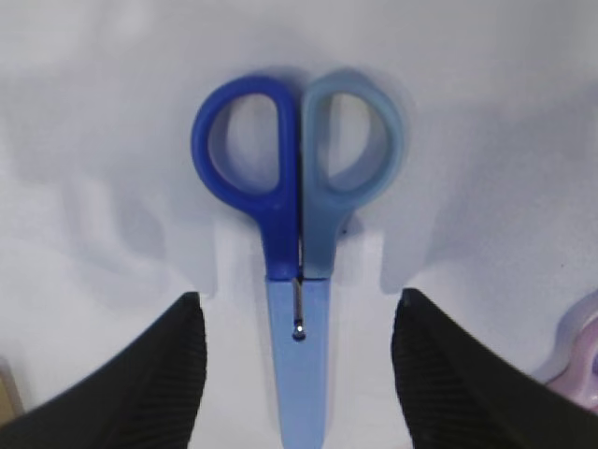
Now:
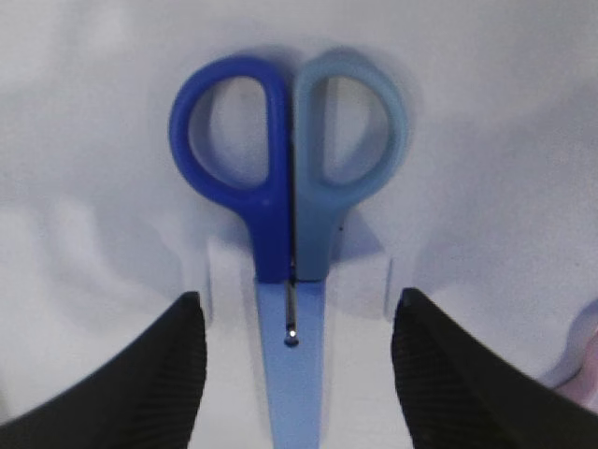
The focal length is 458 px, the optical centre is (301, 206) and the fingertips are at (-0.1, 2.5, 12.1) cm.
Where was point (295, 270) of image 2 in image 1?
[302, 269]
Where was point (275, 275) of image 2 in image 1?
[284, 273]
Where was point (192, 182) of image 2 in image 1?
[210, 188]
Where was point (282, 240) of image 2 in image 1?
[291, 241]
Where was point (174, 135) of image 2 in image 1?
[195, 145]
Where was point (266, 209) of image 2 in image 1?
[277, 212]
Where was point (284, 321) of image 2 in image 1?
[292, 317]
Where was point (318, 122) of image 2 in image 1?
[324, 134]
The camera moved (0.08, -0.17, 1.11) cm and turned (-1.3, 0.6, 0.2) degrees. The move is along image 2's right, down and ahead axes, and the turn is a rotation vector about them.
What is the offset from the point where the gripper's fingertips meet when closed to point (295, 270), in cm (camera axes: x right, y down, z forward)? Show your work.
Match in image 1: (302, 269)
Lens distortion: small
With the camera's turn undone = (302, 269) rotated by (1.3, -0.6, -0.2) degrees = (297, 258)
Shift in y = 258 - 270 = -12 px
Pixels from centre = 258 - 206 = 52 px
Depth = (focal length × move down - pixels from centre × move ahead) / shift = (458 × (-0.17) - 52 × 1.11) / (-12) = (-77.86 - 57.72) / (-12) = -135.58 / (-12) = 11.3 cm
Right of the camera = (x - centre x) × depth / focal length = (295 - 301) × 11.3 / 458 = -0.1 cm
Down from the camera = (y - centre y) × depth / focal length = (270 - 206) × 11.3 / 458 = 1.6 cm
From the fingertips = (right, down, depth) - fingertips = (-0.1, 1.6, 11.3) - (-0.1, 2.5, 12.1) = (0.0, -0.9, -0.8) cm
Is that point where the fingertips would close? maybe
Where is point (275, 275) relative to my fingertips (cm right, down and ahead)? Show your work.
Match in image 1: (284, 273)
Lens distortion: small
With the camera's turn undone = (284, 273) rotated by (1.3, -0.6, -0.2) degrees = (279, 263)
Shift in y = 263 - 275 = -12 px
Pixels from centre = 263 - 206 = 57 px
Depth = (focal length × move down - pixels from centre × move ahead) / shift = (458 × (-0.17) - 57 × 1.11) / (-12) = (-77.86 - 63.27) / (-12) = -141.13 / (-12) = 11.8 cm
Right of the camera = (x - centre x) × depth / focal length = (275 - 301) × 11.8 / 458 = -0.7 cm
Down from the camera = (y - centre y) × depth / focal length = (275 - 206) × 11.8 / 458 = 1.8 cm
From the fingertips = (right, down, depth) - fingertips = (-0.7, 1.8, 11.8) - (-0.1, 2.5, 12.1) = (-0.6, -0.7, -0.3) cm
Is that point where the fingertips would close? yes
